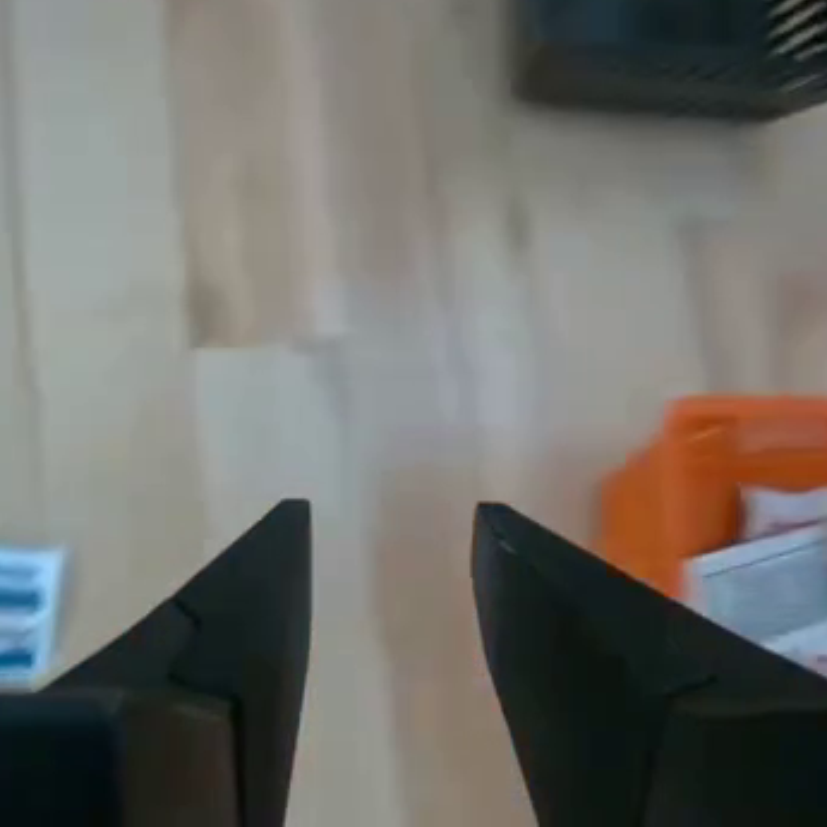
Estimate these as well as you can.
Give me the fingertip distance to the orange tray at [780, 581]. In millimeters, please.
Measured at the fingertips, my distance to the orange tray at [780, 581] is 164 millimetres.
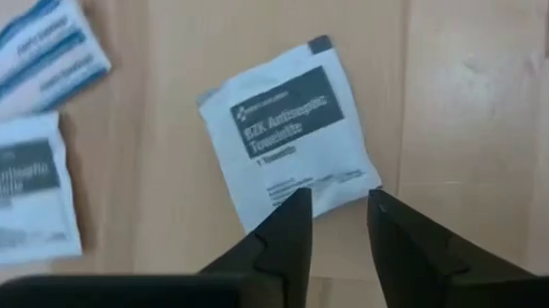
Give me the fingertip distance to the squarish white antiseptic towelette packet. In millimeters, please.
Measured at the fingertips, my distance to the squarish white antiseptic towelette packet is 28 millimetres.
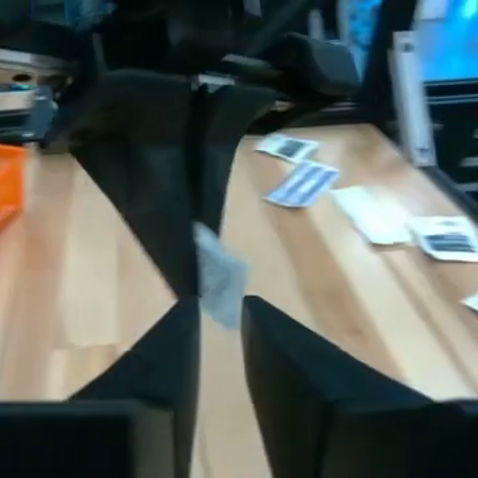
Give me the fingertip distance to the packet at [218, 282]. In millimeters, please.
Measured at the fingertips, my distance to the packet at [218, 282] is 48 millimetres.
